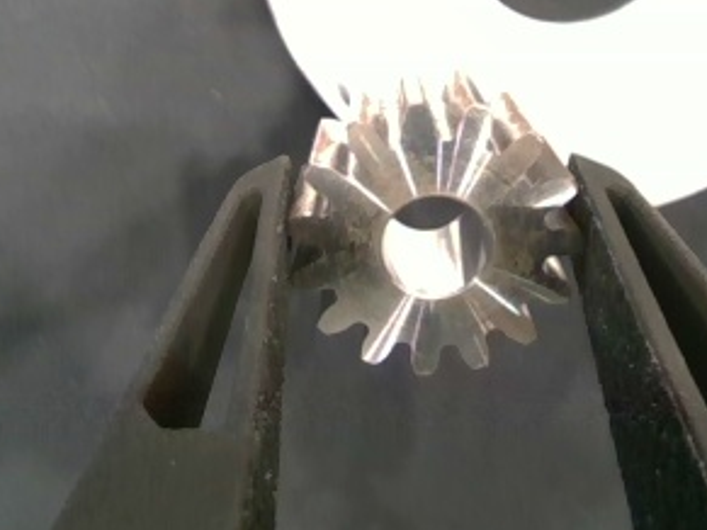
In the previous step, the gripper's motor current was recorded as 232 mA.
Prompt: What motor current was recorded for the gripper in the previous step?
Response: 232 mA.

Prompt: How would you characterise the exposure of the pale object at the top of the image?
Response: Very bright and overexposed.

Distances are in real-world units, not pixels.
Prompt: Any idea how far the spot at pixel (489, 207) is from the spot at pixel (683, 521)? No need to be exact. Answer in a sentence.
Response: The 3D distance between the spot at pixel (489, 207) and the spot at pixel (683, 521) comes to 48mm.

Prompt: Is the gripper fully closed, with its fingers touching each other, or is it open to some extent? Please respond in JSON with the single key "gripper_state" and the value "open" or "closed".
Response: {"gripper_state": "open"}

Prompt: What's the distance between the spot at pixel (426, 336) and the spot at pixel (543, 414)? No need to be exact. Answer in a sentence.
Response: The 3D distance between the spot at pixel (426, 336) and the spot at pixel (543, 414) comes to 108mm.

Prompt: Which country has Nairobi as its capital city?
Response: Nairobi is the capital city of Kenya.

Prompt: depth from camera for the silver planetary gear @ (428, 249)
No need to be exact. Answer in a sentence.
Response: Looking through the camera, the silver planetary gear @ (428, 249) is about 114mm away.

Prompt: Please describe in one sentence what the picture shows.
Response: A shiny metal gear with a round central hole is positioned between two dark gripper fingers, with a bright white rounded object behind it and a dark grey surface in the background.

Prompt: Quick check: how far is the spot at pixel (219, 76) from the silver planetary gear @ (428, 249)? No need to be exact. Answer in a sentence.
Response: The distance from the spot at pixel (219, 76) to the silver planetary gear @ (428, 249) is 92mm.

